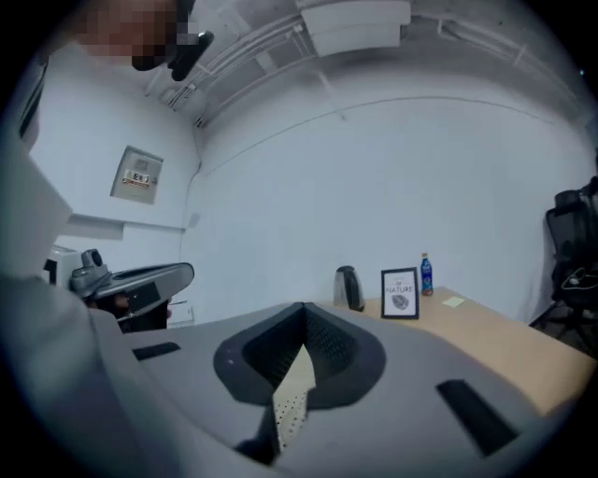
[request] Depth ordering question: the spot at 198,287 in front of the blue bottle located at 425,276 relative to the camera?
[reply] no
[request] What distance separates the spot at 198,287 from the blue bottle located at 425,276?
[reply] 192.3 cm
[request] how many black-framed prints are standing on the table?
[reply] there is one black-framed print on the table.
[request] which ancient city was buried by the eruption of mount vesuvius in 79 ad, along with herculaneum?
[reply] pompeii
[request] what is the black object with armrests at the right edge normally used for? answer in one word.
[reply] sitting
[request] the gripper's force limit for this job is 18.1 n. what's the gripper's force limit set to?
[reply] 18.1 n
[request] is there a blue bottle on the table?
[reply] yes, there's a blue bottle near the back of the table.
